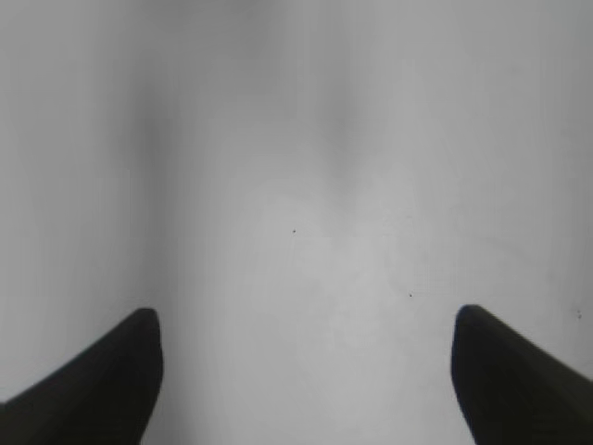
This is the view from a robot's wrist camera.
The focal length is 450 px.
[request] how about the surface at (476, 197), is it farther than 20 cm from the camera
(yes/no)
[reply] Yes.
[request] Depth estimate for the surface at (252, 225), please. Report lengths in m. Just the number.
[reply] 0.302
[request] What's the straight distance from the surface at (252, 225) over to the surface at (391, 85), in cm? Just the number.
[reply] 12.6
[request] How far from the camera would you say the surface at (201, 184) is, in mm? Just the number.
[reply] 298
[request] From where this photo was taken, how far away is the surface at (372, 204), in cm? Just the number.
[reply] 29.7
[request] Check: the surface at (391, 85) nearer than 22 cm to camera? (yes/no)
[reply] No.
